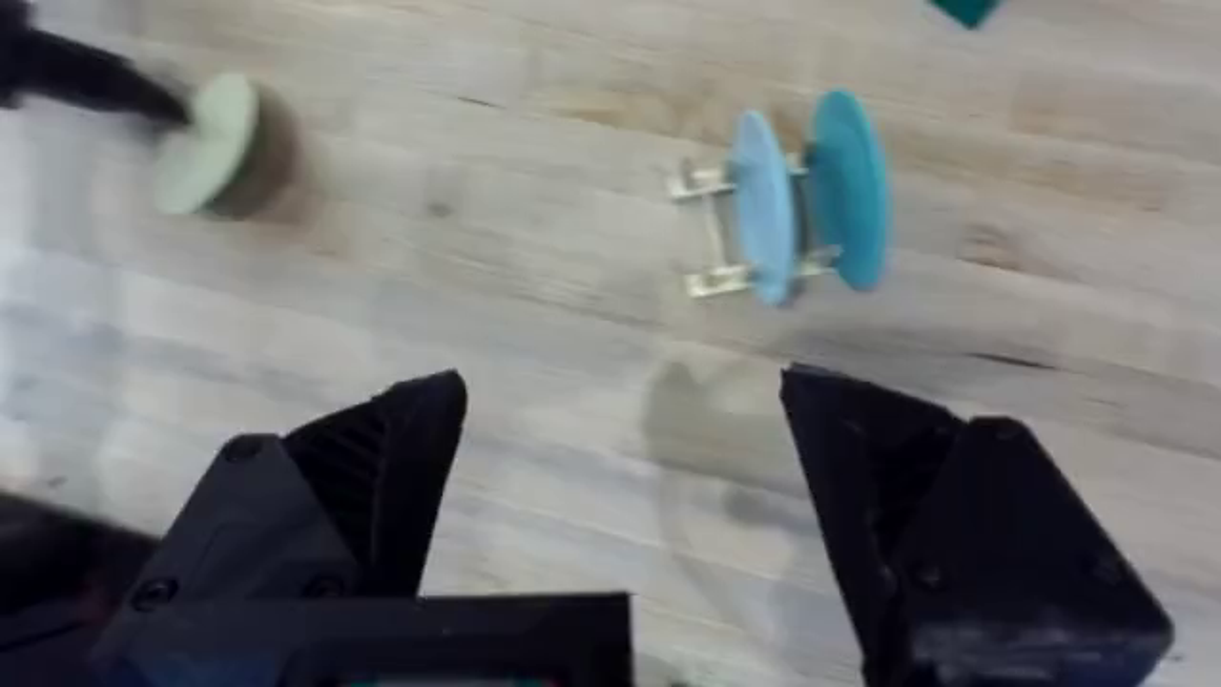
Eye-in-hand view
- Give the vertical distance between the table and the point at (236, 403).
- 0 mm
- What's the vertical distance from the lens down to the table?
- 487 mm
